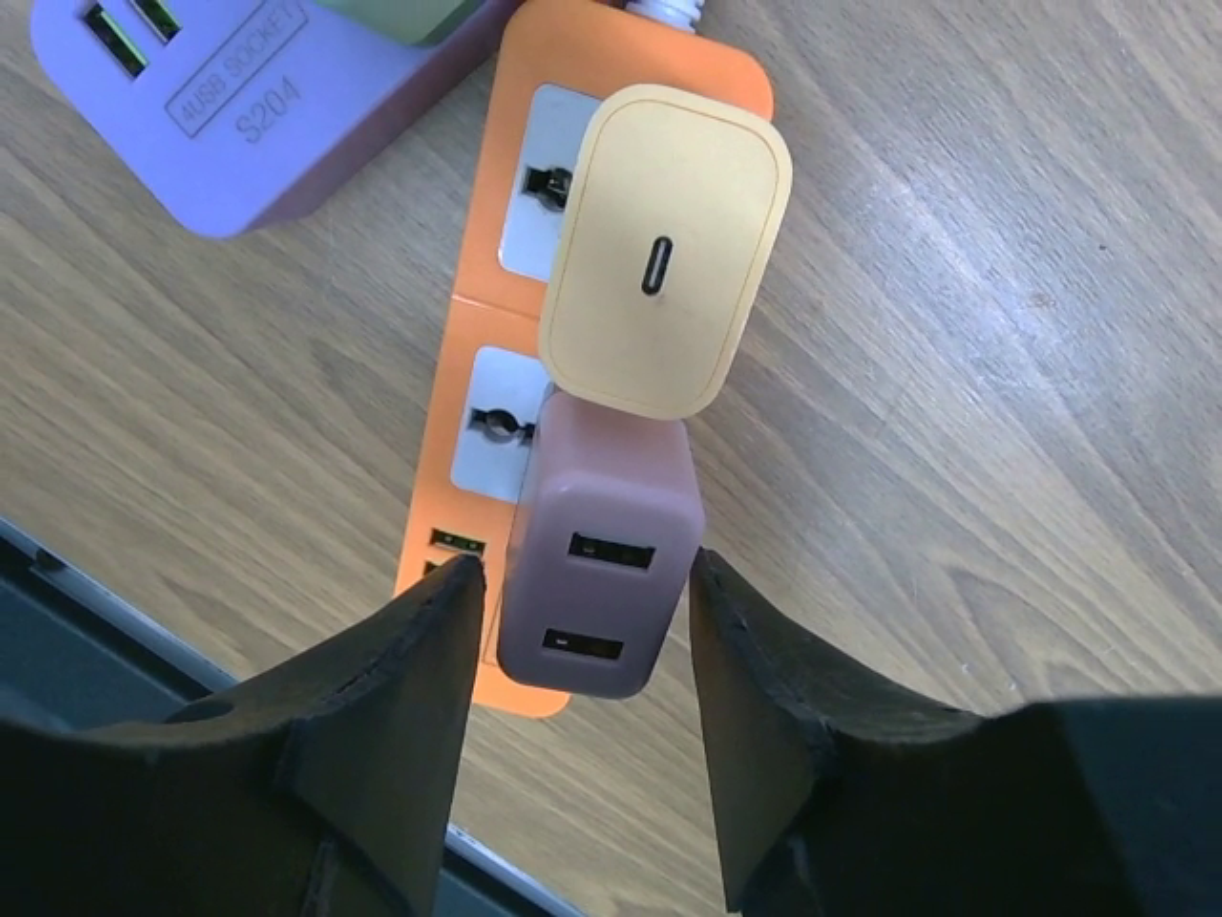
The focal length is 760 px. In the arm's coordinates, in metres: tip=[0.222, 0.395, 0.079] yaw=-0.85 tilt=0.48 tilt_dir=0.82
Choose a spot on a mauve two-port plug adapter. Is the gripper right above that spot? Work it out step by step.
Mauve two-port plug adapter: pixel (596, 575)
Going straight down, the gripper lands at: (588, 561)
Error right in the image ≈ 0.005 m
Error up in the image ≈ 0.013 m
Image right, in the arm's axes = (cos(yaw), sin(yaw)) = (cos(-0.85), sin(-0.85)) = (0.660, -0.751)
Image up, in the arm's axes = (-sin(yaw), cos(yaw)) = (0.751, 0.660)
Move = error right × image right + error up × image up = 0.005 × (0.660, -0.751) + 0.013 × (0.751, 0.660) = (0.013, 0.005) m
Target = tip + move = (0.222, 0.395) + (0.013, 0.005) = (0.235, 0.400) m
Distance to move = √(0.013² + 0.005²) = 0.014 m
Lined up (within 0.02 m)? 0.014 < 0.02, so yes
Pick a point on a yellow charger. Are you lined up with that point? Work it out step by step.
Yellow charger: pixel (667, 258)
Going straight down, the gripper lands at: (588, 561)
Error right in the image ≈ 0.014 m
Error up in the image ≈ 0.062 m
Image right, in the arm's axes = (cos(yaw), sin(yaw)) = (cos(-0.85), sin(-0.85)) = (0.660, -0.751)
Image up, in the arm's axes = (-sin(yaw), cos(yaw)) = (0.751, 0.660)
Move = error right × image right + error up × image up = 0.014 × (0.660, -0.751) + 0.062 × (0.751, 0.660) = (0.056, 0.030) m
Target = tip + move = (0.222, 0.395) + (0.056, 0.030) = (0.278, 0.425) m
Distance to move = √(0.056² + 0.030²) = 0.064 m
Lined up (within 0.02 m)? 0.064 ≥ 0.02, so no
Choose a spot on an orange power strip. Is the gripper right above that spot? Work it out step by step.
Orange power strip: pixel (611, 46)
Going straight down, the gripper lands at: (588, 561)
Error right in the image ≈ 0.005 m
Error up in the image ≈ 0.091 m
Image right, in the arm's axes = (cos(yaw), sin(yaw)) = (cos(-0.85), sin(-0.85)) = (0.660, -0.751)
Image up, in the arm's axes = (-sin(yaw), cos(yaw)) = (0.751, 0.660)
Move = error right × image right + error up × image up = 0.005 × (0.660, -0.751) + 0.091 × (0.751, 0.660) = (0.072, 0.056) m
Target = tip + move = (0.222, 0.395) + (0.072, 0.056) = (0.294, 0.451) m
Distance to move = √(0.072² + 0.056²) = 0.091 m
Lined up (within 0.02 m)? 0.091 ≥ 0.02, so no
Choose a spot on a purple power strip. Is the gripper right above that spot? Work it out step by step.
Purple power strip: pixel (251, 86)
Going straight down, the gripper lands at: (588, 561)
Error right in the image ≈ -0.061 m
Error up in the image ≈ 0.087 m
Image right, in the arm's axes = (cos(yaw), sin(yaw)) = (cos(-0.85), sin(-0.85)) = (0.660, -0.751)
Image up, in the arm's axes = (-sin(yaw), cos(yaw)) = (0.751, 0.660)
Move = error right × image right + error up × image up = -0.061 × (0.660, -0.751) + 0.087 × (0.751, 0.660) = (0.025, 0.103) m
Target = tip + move = (0.222, 0.395) + (0.025, 0.103) = (0.247, 0.498) m
Distance to move = √(0.025² + 0.103²) = 0.106 m
Lined up (within 0.02 m)? 0.106 ≥ 0.02, so no
